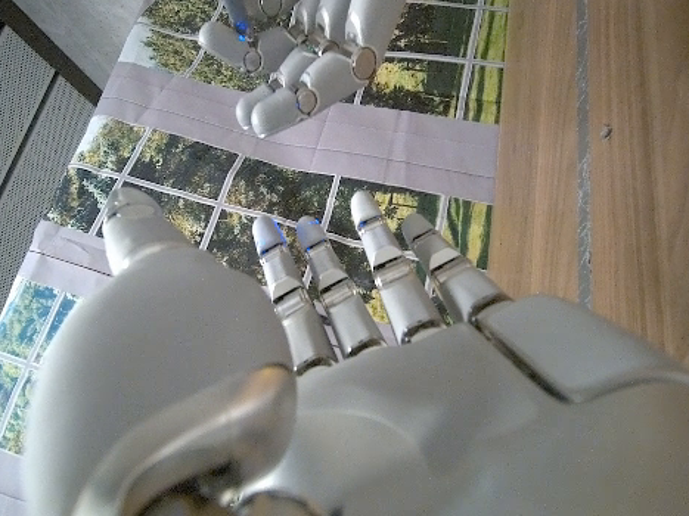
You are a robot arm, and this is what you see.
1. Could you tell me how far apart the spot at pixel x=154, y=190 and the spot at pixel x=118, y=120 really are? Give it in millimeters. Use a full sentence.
distance from the spot at pixel x=154, y=190 to the spot at pixel x=118, y=120 is roughly 190 millimeters
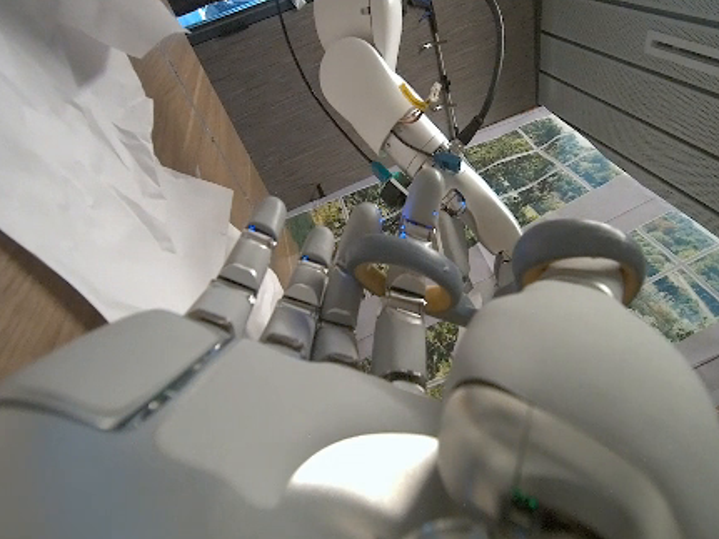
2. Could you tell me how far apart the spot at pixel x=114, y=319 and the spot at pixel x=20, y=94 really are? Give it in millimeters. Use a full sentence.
distance from the spot at pixel x=114, y=319 to the spot at pixel x=20, y=94 is roughly 130 millimeters
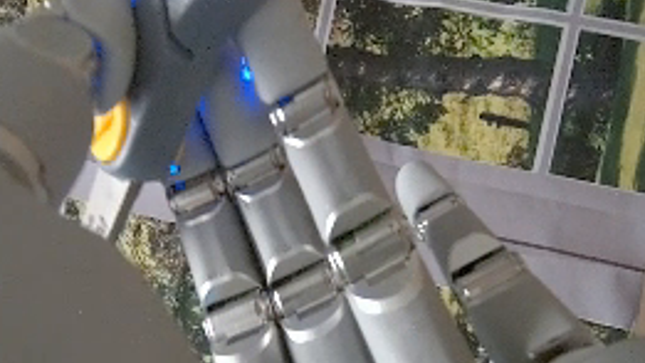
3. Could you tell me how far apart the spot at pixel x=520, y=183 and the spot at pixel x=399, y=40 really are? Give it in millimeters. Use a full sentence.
distance from the spot at pixel x=520, y=183 to the spot at pixel x=399, y=40 is roughly 151 millimeters
